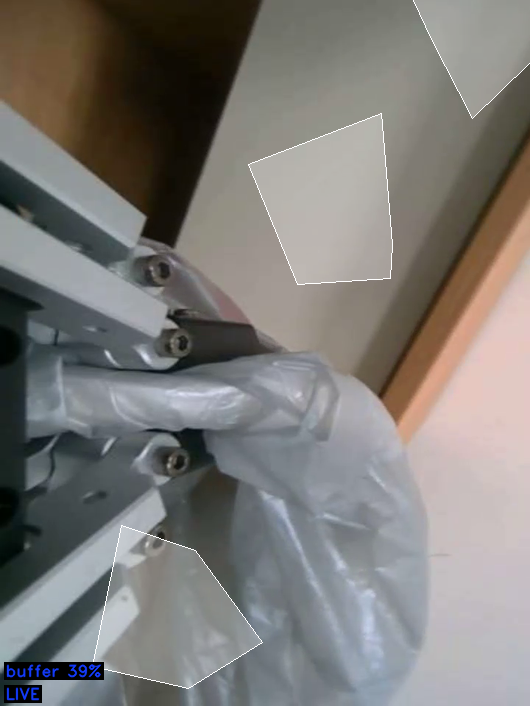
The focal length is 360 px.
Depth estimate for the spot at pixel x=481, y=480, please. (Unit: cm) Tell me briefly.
48.0 cm, roughly.
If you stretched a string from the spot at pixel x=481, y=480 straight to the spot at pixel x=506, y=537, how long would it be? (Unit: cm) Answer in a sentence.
My estimate is 8.2 cm.
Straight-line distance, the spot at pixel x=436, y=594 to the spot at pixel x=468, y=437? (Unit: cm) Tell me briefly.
Best guess: 23.8 cm.
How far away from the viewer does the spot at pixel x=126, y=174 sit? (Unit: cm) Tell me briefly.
Approximately 51.2 cm.
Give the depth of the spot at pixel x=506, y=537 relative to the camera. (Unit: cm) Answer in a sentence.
It's 47.8 cm away.
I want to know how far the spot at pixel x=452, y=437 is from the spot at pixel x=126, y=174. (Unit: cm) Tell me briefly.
Just about 50.6 cm.
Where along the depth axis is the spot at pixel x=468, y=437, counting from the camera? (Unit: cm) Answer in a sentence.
The depth is 48.0 cm.
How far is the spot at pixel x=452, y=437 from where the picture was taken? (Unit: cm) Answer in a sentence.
It's roughly 48.5 cm from the lens.
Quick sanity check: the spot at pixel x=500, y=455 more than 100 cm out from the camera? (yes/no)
No.
